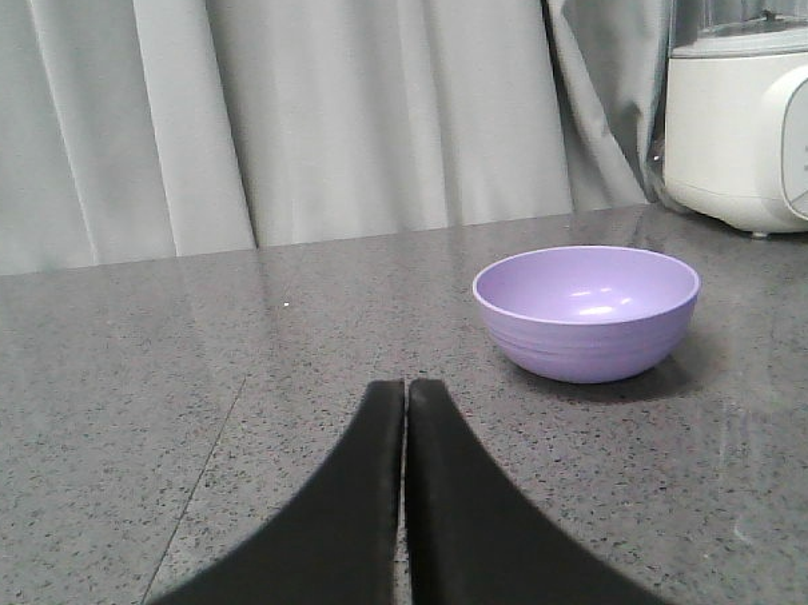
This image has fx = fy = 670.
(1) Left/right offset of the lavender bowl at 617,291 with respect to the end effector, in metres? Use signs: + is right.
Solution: 0.156
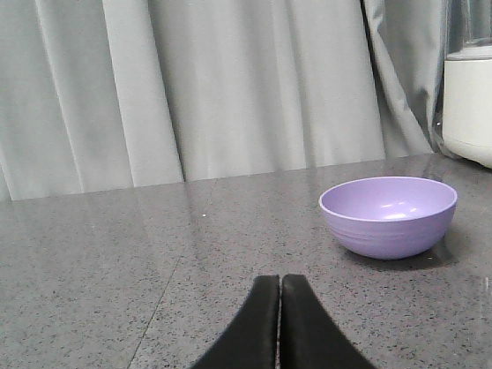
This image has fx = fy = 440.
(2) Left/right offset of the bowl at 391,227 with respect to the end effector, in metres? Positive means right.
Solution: 0.104
